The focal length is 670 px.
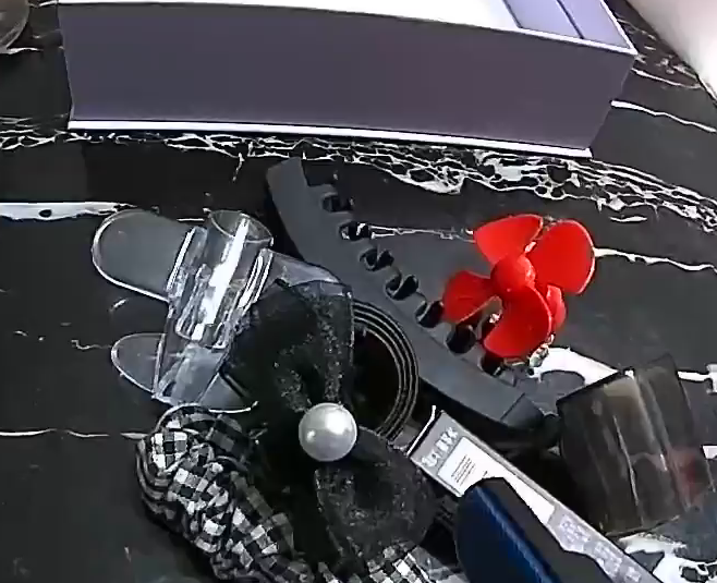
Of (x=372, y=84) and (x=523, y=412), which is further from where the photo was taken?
(x=372, y=84)

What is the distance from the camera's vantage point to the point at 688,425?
0.179 metres

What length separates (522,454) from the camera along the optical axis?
0.201 m

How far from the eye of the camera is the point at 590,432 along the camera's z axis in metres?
0.178

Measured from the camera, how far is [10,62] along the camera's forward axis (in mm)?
254

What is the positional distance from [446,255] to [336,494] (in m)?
0.127

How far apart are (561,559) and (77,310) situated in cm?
16.4

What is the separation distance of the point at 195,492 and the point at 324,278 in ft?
0.253

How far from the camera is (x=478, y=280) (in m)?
0.220

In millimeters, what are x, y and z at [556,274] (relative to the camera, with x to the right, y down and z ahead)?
(62, -5, 203)

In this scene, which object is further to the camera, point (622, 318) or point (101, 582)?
point (622, 318)

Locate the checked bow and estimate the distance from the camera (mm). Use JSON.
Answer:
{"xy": [287, 529], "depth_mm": 147}

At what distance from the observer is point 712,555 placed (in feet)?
0.653

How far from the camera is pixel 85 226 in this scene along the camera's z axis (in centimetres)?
21.5

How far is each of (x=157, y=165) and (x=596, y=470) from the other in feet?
0.597

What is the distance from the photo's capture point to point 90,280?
0.204 metres

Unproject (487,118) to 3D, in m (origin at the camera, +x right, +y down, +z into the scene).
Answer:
(0.056, -0.069, 0.267)

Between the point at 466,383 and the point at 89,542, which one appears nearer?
the point at 89,542
